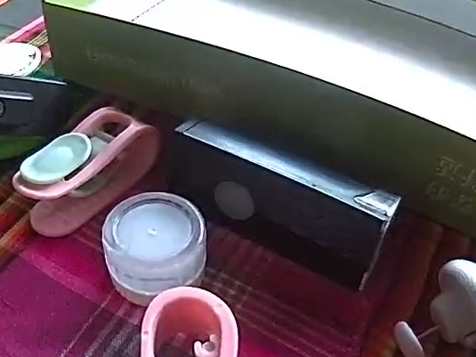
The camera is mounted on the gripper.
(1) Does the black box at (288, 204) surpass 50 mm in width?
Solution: No
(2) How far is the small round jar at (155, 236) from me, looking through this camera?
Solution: The small round jar at (155, 236) sits about 140 mm away.
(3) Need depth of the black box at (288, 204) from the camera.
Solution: Estimated at 143 mm.
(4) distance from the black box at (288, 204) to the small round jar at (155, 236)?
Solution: Roughly 36 mm in a straight line.
